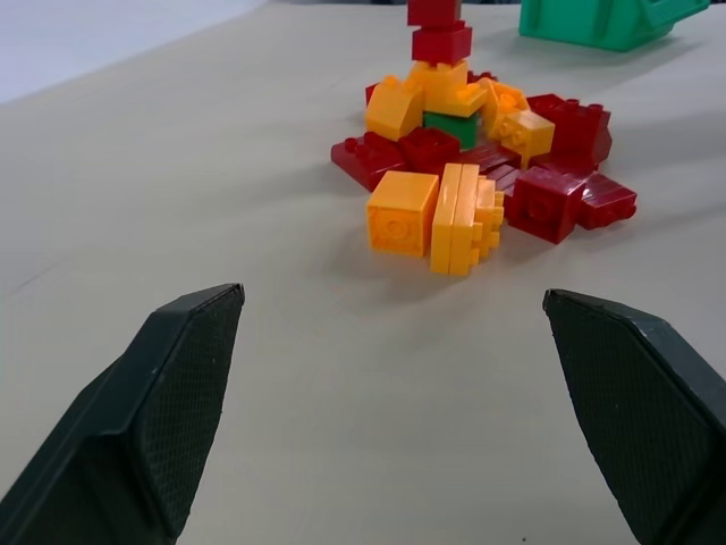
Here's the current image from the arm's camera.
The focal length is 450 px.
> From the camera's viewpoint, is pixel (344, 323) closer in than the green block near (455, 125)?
yes
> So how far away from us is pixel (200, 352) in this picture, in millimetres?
I'd say 76 millimetres.
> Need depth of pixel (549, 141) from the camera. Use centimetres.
Somewhere near 27.0 centimetres.
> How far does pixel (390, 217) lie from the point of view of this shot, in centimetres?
About 21.7 centimetres.
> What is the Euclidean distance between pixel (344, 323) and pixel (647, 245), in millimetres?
They're about 161 millimetres apart.
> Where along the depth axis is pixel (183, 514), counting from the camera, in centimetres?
6.9 centimetres, roughly.
